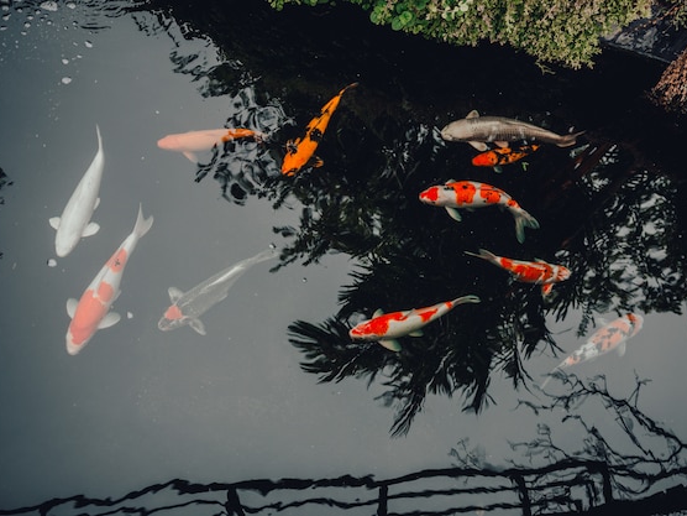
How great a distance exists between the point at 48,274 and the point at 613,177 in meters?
4.93

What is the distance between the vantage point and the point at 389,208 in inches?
174

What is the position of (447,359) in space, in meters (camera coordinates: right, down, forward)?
(0.82, 0.79, 4.06)

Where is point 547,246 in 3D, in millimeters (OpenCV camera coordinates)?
(1786, -97, 4505)

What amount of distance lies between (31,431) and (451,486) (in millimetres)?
2968

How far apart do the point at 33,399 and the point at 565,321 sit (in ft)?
13.4

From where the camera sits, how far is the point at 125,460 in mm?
3605

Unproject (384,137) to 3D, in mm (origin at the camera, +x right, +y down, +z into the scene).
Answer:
(373, -1075, 4671)

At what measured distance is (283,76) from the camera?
483 centimetres

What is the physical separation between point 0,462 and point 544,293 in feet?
13.8

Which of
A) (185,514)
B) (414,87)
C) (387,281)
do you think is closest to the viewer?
(185,514)

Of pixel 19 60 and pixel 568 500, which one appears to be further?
pixel 19 60

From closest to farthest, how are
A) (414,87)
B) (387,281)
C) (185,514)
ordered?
(185,514) → (387,281) → (414,87)

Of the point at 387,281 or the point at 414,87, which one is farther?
the point at 414,87

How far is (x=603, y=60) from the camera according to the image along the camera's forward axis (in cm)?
507

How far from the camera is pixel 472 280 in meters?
4.28

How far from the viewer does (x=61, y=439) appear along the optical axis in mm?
3614

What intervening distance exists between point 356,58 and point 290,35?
669 mm

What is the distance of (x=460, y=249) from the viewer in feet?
14.2

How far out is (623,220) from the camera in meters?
4.78

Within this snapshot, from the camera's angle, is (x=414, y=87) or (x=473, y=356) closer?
(x=473, y=356)

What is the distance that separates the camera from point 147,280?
3.98 meters

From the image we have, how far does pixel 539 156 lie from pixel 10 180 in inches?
175
